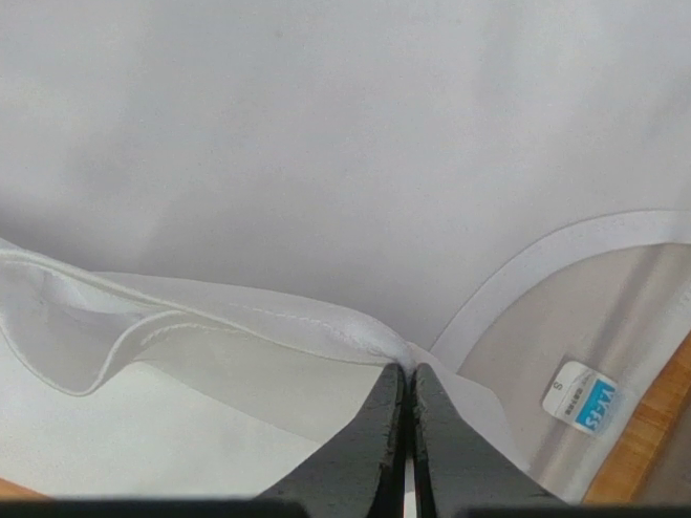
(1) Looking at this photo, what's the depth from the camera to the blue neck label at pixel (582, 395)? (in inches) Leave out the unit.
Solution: 10.9
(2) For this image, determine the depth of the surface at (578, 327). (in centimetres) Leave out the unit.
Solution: 27.5
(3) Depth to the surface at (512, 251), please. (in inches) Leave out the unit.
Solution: 10.7
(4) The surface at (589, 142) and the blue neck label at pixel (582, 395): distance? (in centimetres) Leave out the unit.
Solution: 10.6
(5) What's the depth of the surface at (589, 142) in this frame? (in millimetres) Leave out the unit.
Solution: 273
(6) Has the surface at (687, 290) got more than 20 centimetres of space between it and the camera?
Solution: yep
